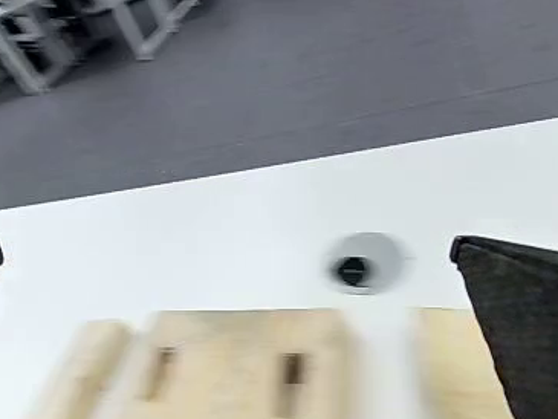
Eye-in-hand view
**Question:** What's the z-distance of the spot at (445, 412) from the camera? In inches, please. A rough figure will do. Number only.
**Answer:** 9

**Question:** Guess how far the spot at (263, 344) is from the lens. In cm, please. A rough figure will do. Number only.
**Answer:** 28

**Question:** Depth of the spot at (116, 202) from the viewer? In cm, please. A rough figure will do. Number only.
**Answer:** 52

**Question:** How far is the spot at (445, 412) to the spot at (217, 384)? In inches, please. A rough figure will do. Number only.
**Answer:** 5

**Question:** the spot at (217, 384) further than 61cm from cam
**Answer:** Nope

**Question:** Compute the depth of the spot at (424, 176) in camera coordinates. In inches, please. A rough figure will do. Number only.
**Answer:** 15

